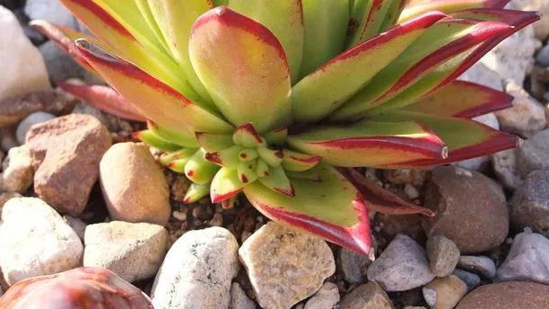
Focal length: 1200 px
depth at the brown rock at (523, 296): 34 cm
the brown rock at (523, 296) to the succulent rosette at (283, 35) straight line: 10 cm
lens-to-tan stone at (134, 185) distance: 36 cm
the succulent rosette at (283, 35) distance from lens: 34 cm
